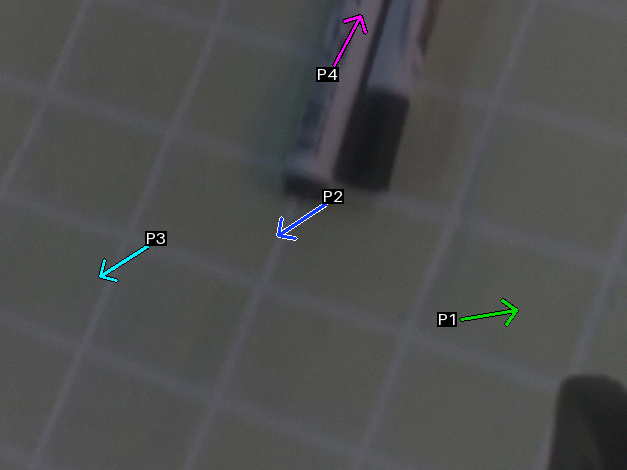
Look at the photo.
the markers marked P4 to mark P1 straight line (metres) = 0.104
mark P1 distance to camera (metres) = 0.309
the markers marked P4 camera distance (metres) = 0.329
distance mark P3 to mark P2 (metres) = 0.060
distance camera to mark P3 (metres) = 0.328
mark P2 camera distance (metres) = 0.324
